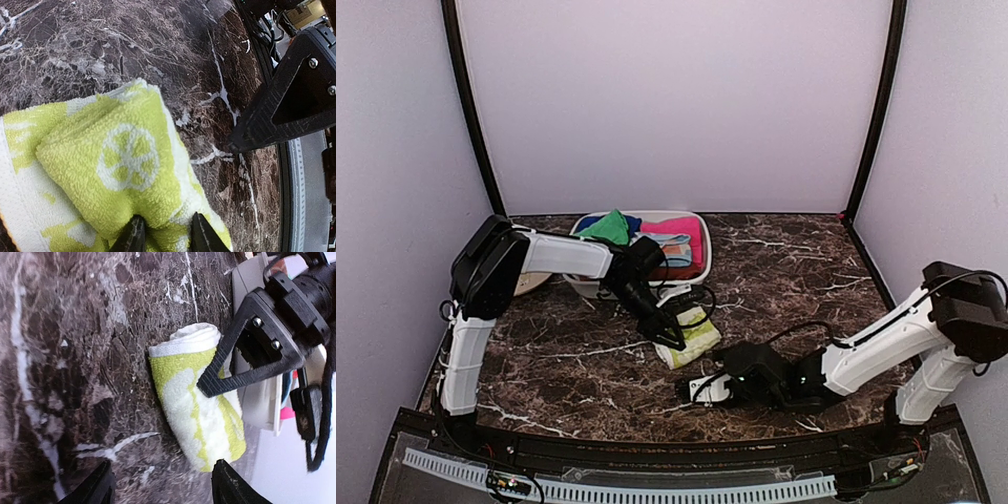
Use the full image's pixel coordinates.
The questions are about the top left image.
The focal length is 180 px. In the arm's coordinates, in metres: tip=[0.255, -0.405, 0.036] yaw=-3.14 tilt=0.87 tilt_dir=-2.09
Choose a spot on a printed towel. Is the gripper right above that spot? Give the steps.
Printed towel: at (125, 168)
Going straight down, the gripper lands at: (168, 222)
Gap right in the image: about -0.033 m
Gap up in the image: about 0.029 m
Image right, in the arm's axes = (cos(yaw), sin(yaw)) = (cos(-3.14), sin(-3.14)) = (-1.000, -0.002)
Image up, in the arm's axes = (-sin(yaw), cos(yaw)) = (0.002, -1.000)
Move = gap right * image right + gap up * image up = -0.033 * (-1.000, -0.002) + 0.029 * (0.002, -1.000) = (0.033, -0.029) m
Target = tip + move = (0.255, -0.405) + (0.033, -0.029) = (0.288, -0.434) m
Length of the move = sqrt(0.033^2 + (-0.029)^2) = 0.044 m
Lined up (within 0.02 m)? 0.044 >= 0.02, so no
